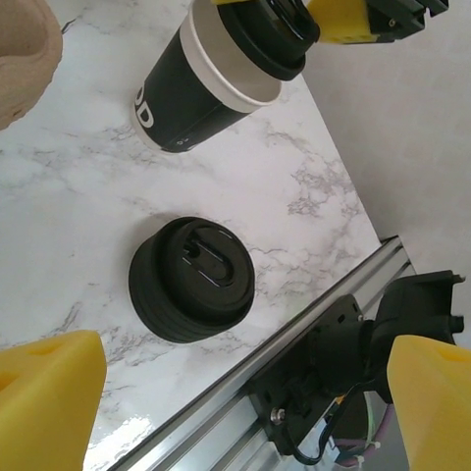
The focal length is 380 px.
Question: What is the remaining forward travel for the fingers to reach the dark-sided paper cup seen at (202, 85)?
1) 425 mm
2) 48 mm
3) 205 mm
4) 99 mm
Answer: 3

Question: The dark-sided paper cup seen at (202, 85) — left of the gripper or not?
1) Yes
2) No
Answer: 1

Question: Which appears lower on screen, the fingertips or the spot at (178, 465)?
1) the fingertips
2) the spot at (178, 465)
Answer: 2

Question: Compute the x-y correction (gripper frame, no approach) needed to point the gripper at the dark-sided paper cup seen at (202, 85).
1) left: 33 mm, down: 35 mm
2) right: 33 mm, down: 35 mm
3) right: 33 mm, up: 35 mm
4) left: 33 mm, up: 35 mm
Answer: 4

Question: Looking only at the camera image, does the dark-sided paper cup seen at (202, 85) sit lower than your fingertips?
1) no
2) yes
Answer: 1

